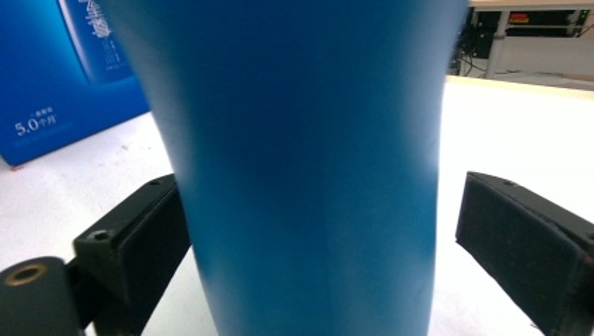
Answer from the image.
**Find the real distance, not the image one, between the white table sheet seen at (506, 133) and the spot at (549, 314).**
Looks like 22.4 centimetres.

**Which is closer to the camera if you compare the spot at (524, 235) and the spot at (441, 269)?**
The nearer one is the spot at (524, 235).

**Answer this for the image: the spot at (549, 314) closer to the camera than the spot at (570, 137)?**
Yes

**How far does the camera sit from the white table sheet seen at (506, 133)?**
About 24.7 centimetres from the camera.

**Would you say the spot at (101, 79) is behind the spot at (437, 259), depth-wise, from the camera's view?**
Yes

